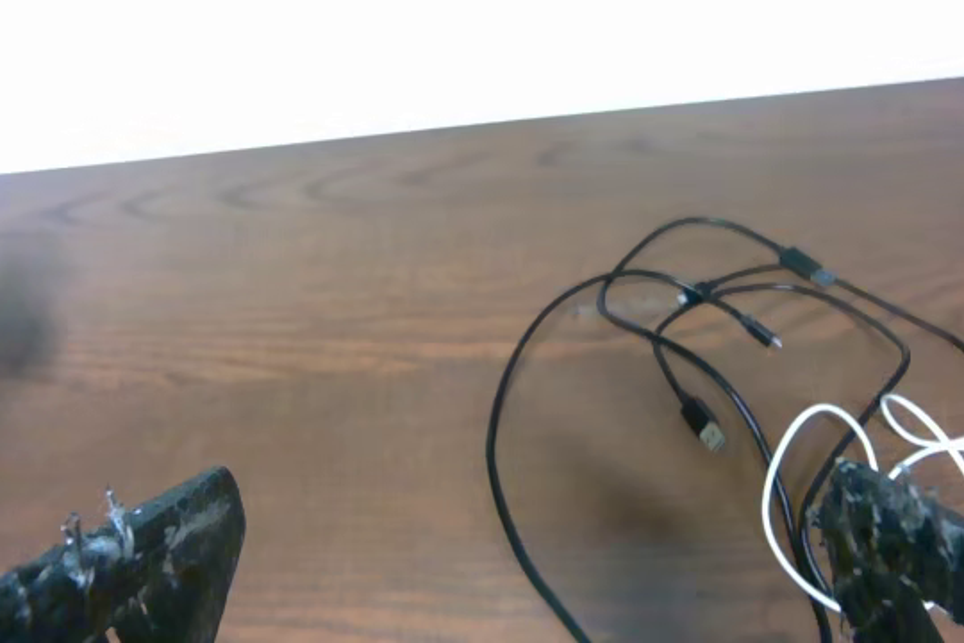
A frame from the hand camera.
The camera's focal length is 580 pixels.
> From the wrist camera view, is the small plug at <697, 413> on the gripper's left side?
nope
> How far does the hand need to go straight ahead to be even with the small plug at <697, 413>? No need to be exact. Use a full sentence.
The approach depth from the fingertips to the small plug at <697, 413> is about 9 in.
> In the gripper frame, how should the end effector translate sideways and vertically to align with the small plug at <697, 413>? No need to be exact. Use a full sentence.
The in-plane displacement from the gripper axis to the small plug at <697, 413> amounts to 4 in right and 5 in down.
